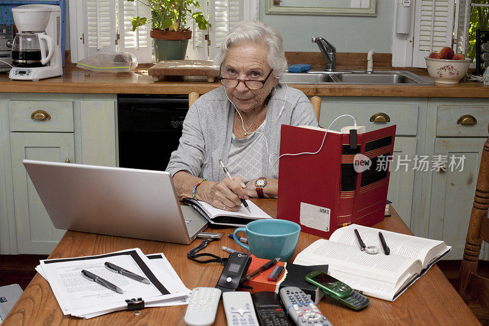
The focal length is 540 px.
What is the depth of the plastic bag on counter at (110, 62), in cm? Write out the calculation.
Edges: (77, 62), (137, 62)
Actual size ~ 33.0 cm
Size in the image = 137 - 77 = 60 px
Distance from the camera = focal length * actual size / size in the image = 540 * 33.0 / 60 = 297.0 cm
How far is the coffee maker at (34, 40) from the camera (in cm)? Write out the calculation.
Edges: (35, 4), (35, 81)
Actual size ~ 37.4 cm
Size in the image = 81 - 4 = 77 px
Distance from the camera = focal length * actual size / size in the image = 540 * 37.4 / 77 = 262.3 cm
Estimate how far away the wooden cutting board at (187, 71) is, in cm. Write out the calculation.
Edges: (148, 69), (218, 71)
Actual size ~ 33.8 cm
Size in the image = sqrt((218 - 148)**2 + (71 - 69)**2) = 70 px
Distance from the camera = focal length * actual size / size in the image = 540 * 33.8 / 70 = 260.7 cm
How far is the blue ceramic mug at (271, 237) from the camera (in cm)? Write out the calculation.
Edges: (233, 232), (298, 243)
Actual size ~ 13.1 cm
Size in the image = sqrt((298 - 233)**2 + (243 - 232)**2) = 66 px
Distance from the camera = focal length * actual size / size in the image = 540 * 13.1 / 66 = 107.2 cm
